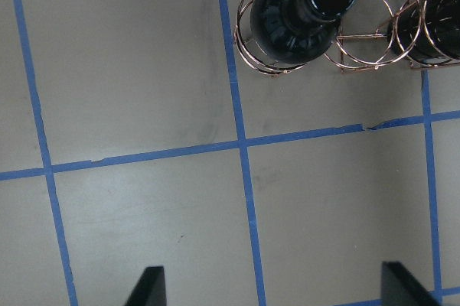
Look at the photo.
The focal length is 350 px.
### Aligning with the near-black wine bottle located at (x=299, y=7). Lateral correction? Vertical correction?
right by 0.020 metres, up by 0.132 metres

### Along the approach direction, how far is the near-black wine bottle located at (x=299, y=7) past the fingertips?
0.059 metres

